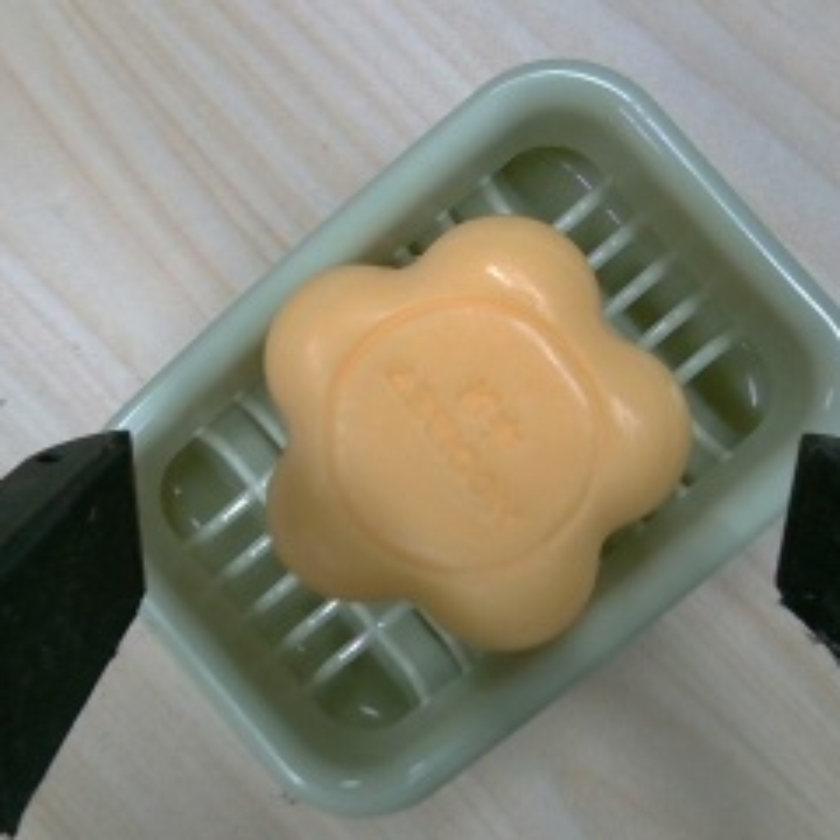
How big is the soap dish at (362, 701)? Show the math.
True size ≈ 12.1 cm
Edge pixels: (195, 674), (740, 207)
Size in pixels = √((740 − 195)² + (674 − 207)²) = 718 px
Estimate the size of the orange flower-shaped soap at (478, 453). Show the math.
True size ≈ 6.3 cm
Edge pixels: (473, 222), (483, 645)
Size in pixels = √((483 − 473)² + (645 − 222)²) = 423 px
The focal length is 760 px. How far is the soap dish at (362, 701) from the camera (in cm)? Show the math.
Depth = focal length × true size / size in pixels = 760 × 12.1 / 718 = 12.8 cm
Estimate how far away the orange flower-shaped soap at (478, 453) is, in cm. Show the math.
Depth = focal length × true size / size in pixels = 760 × 6.3 / 423 = 11.3 cm
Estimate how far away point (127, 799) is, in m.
0.168
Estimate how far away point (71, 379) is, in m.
0.166
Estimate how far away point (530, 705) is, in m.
0.127
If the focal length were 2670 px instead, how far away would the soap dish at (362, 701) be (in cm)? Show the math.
Depth = focal length × true size / size in pixels = 2670 × 12.1 / 718 = 45.0 cm
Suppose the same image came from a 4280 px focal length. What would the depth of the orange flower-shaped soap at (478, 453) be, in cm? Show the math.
Depth = focal length × true size / size in pixels = 4280 × 6.3 / 423 = 63.7 cm
